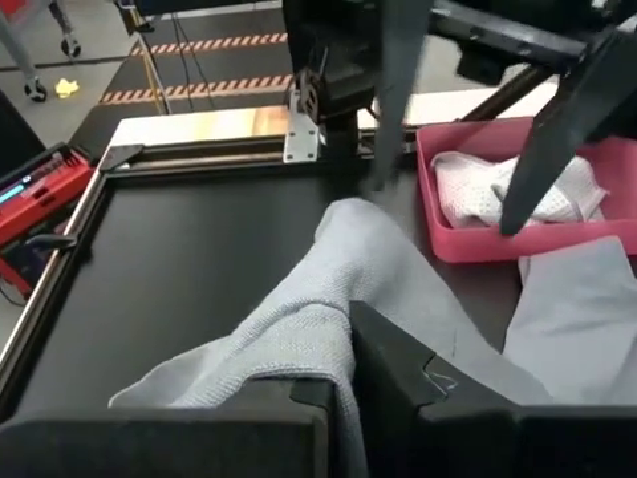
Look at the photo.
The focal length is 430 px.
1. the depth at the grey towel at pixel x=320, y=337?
About 8.1 cm.
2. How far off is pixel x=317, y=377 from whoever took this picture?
Its depth is about 6.6 cm.
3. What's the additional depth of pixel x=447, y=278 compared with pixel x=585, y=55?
Pixel x=447, y=278 sits 32.9 cm further back.
